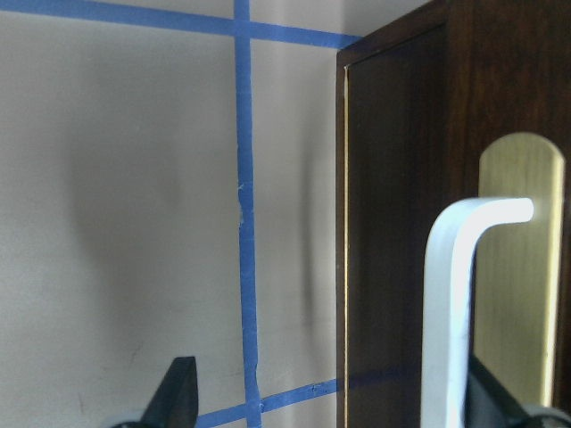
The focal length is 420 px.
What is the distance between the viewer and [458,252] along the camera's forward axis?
133 mm

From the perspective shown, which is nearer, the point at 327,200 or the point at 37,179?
the point at 37,179

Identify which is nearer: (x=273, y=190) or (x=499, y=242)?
(x=499, y=242)

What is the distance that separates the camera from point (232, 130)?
261 millimetres

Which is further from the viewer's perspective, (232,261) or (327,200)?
(327,200)

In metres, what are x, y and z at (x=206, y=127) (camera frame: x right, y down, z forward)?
(-0.052, -0.053, 0.254)

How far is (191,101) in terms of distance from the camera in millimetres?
248

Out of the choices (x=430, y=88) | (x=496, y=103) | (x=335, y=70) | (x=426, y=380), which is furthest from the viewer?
(x=335, y=70)

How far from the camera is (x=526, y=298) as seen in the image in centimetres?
14.9

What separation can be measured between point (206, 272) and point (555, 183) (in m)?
0.197

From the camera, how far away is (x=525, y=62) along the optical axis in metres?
0.154

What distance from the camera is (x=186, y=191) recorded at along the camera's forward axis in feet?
0.834

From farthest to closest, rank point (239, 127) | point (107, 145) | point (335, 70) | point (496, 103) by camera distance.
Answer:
point (335, 70)
point (239, 127)
point (107, 145)
point (496, 103)

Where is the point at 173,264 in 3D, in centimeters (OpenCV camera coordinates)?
(-7.4, 3.1, 25.7)

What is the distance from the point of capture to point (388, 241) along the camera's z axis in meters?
0.243

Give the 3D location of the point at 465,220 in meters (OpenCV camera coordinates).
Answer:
(0.056, 0.002, 0.135)

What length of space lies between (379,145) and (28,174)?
19.3cm

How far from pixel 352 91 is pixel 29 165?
19.2cm

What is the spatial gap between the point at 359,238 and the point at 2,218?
20.3cm

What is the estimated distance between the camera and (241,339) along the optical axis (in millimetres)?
283

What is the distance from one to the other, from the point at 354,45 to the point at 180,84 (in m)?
0.110

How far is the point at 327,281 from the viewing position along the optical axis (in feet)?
0.999

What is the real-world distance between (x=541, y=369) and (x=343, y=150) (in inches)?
6.94
